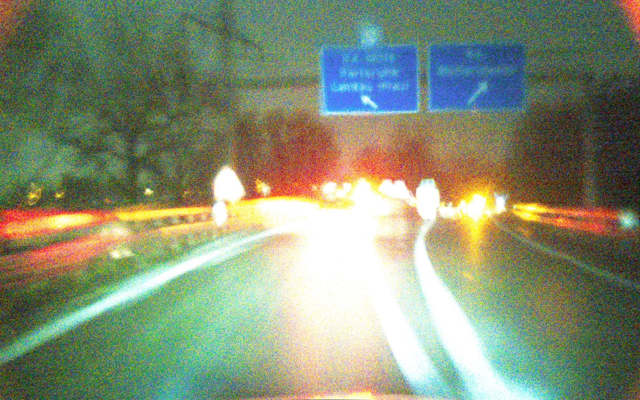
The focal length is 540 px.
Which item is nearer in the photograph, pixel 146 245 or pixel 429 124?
pixel 146 245

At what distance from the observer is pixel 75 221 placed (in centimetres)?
887

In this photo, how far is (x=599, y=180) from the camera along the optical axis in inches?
962

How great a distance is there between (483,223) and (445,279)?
15.4 meters

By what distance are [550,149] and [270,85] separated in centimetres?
1306

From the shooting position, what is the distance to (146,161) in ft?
80.7

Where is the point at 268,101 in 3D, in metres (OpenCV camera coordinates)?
(-2.59, -4.18, 24.71)

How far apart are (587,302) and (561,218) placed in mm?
18458

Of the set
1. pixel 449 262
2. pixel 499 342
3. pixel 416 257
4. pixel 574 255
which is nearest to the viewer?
pixel 499 342

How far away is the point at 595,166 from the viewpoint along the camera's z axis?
81.3ft

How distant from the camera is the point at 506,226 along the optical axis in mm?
24705

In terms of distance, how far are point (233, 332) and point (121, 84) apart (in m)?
18.8

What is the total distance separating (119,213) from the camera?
35.5ft

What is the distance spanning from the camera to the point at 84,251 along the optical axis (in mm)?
8812

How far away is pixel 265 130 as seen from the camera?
24933 mm

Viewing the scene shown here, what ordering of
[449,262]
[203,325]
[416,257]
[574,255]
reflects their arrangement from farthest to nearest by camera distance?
[574,255] → [416,257] → [449,262] → [203,325]

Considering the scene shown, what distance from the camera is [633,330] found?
6.70m

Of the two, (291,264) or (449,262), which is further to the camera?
(449,262)

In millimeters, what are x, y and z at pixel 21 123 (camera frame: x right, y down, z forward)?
(-9682, -2232, 17174)

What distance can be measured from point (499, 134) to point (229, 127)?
1243 centimetres

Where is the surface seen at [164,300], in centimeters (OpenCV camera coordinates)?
(-237, 145, 791)

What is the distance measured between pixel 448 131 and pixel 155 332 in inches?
813

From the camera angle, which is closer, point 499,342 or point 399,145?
point 499,342
